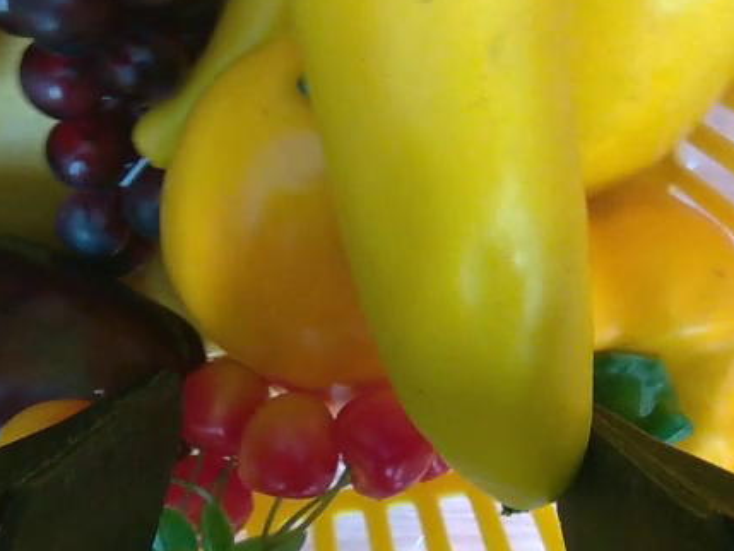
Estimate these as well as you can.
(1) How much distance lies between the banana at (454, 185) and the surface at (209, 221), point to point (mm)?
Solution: 58 mm
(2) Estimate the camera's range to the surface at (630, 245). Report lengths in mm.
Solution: 142 mm
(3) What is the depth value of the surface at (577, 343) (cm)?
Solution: 9.6 cm
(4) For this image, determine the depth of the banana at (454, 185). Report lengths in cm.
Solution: 8.4 cm
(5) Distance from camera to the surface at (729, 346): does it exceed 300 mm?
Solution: no
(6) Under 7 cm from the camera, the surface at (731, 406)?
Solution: no
